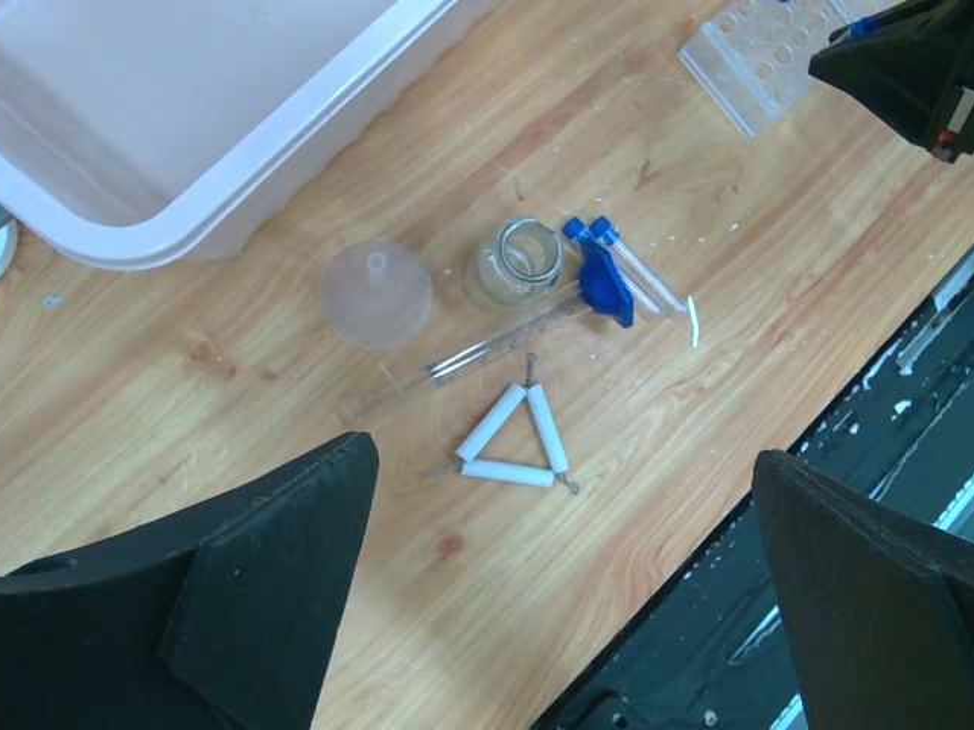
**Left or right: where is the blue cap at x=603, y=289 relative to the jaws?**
Right

